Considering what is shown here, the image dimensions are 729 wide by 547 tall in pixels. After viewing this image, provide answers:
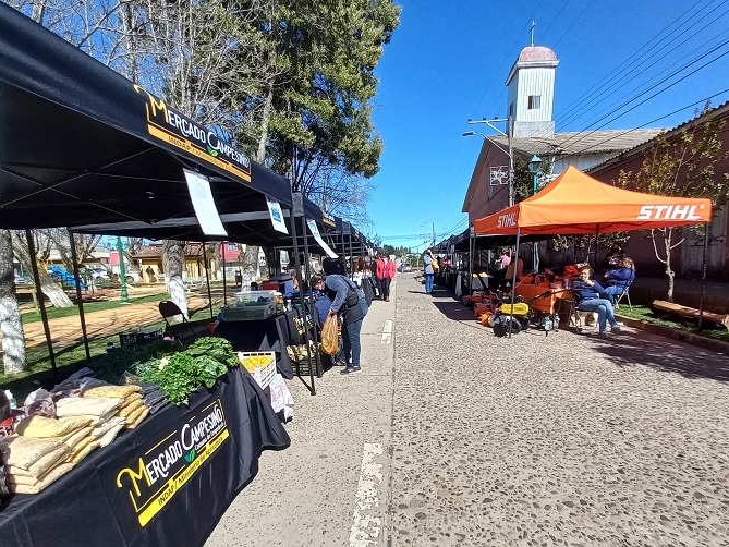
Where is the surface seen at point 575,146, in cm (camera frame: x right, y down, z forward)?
(1394, -836, 2255)

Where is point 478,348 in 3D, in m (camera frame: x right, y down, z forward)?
(2.14, 1.40, 6.41)

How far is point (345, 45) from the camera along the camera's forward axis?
1256cm

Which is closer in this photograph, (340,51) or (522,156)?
(340,51)

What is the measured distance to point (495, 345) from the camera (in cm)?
651

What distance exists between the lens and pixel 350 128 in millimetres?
14696

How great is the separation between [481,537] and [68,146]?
12.1ft

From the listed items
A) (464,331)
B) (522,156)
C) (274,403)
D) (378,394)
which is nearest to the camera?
(274,403)

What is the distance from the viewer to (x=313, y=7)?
1108cm

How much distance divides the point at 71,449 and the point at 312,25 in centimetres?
1315

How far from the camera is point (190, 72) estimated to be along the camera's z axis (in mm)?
8196

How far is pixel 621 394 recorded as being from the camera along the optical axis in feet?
13.4

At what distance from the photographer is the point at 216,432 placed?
257 centimetres

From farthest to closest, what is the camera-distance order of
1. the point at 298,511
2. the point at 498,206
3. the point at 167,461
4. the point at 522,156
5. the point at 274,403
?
the point at 498,206 → the point at 522,156 → the point at 274,403 → the point at 298,511 → the point at 167,461

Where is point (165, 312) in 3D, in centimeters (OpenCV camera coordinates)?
(-397, 77, 691)

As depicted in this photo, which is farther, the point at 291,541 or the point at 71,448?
the point at 291,541

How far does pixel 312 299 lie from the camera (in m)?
4.98

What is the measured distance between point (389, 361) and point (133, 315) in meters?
11.9

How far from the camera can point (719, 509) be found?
227 centimetres

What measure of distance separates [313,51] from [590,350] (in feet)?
39.5

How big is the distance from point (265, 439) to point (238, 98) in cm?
1104

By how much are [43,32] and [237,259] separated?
51078 mm

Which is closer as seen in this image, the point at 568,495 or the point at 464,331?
the point at 568,495
